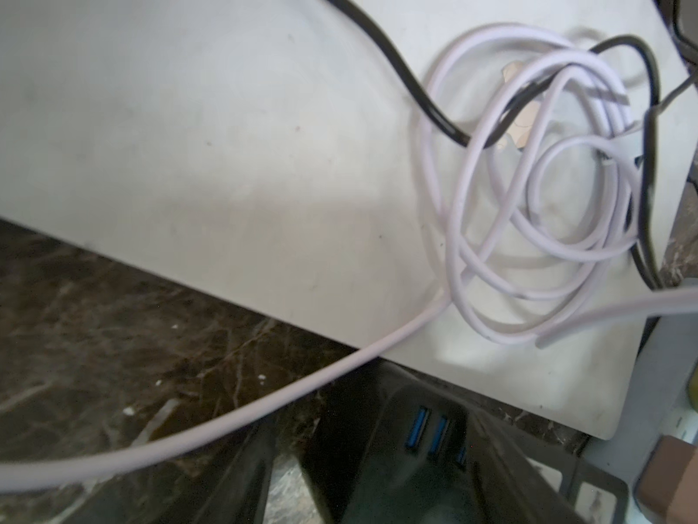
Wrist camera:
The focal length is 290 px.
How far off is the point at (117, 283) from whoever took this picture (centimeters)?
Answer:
7.5 centimeters
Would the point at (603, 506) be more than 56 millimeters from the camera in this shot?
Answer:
Yes
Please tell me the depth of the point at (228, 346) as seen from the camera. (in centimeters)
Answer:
8.4 centimeters
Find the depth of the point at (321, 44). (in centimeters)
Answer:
8.1 centimeters
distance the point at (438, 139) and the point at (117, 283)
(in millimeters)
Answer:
96 millimeters
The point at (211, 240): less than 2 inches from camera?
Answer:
No
